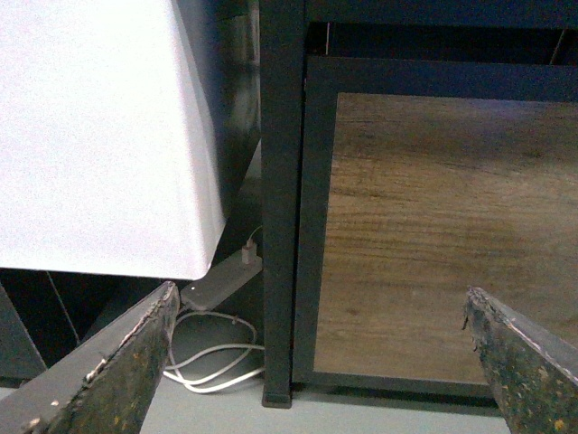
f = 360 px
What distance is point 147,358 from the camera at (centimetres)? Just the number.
8.2
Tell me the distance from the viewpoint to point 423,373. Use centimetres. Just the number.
53.7
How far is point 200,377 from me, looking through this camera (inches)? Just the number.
27.0
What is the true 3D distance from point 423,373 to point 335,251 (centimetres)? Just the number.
26.9
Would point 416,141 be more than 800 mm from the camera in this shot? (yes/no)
no
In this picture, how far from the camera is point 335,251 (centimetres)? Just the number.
42.1
